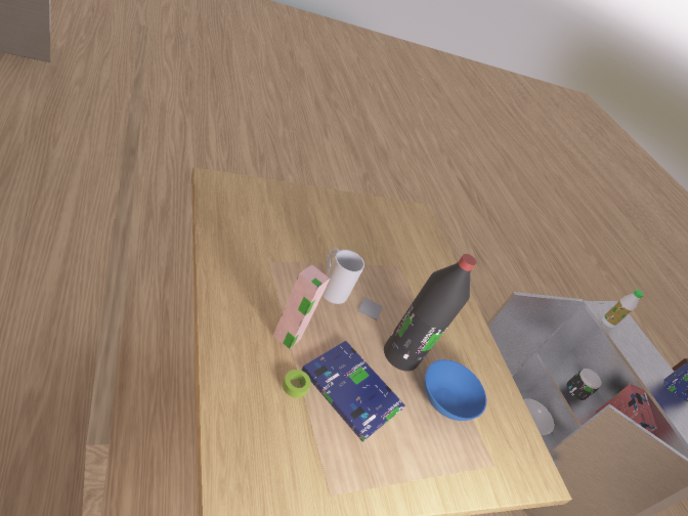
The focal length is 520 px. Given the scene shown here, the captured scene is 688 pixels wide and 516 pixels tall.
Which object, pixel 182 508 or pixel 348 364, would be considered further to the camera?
pixel 182 508

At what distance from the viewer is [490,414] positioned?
3.763 ft

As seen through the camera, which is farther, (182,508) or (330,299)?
(182,508)

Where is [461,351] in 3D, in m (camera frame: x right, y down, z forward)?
(0.283, 0.225, 1.254)

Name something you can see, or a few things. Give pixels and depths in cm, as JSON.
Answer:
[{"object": "book", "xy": [353, 389], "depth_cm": 104.5}, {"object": "box", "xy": [300, 306], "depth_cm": 100.3}, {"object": "tile", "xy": [371, 308], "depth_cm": 124.3}]

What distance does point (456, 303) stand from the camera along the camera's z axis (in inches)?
39.36

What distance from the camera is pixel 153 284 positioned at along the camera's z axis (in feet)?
6.832

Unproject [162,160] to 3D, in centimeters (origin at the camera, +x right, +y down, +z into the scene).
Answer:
(-92.1, -49.6, 265.1)

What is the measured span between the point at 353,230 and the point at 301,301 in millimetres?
489

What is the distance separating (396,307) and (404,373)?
7.53 inches

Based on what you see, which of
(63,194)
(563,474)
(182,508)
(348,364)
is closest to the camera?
(348,364)

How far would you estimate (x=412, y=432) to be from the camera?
40.94 inches

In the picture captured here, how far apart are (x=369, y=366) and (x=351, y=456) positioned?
201 mm

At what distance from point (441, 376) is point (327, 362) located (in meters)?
0.268

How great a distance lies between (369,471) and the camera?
0.948 meters

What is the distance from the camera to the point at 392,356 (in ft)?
3.730

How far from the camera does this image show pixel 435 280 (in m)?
1.012

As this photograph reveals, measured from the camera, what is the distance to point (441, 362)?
1.142 meters
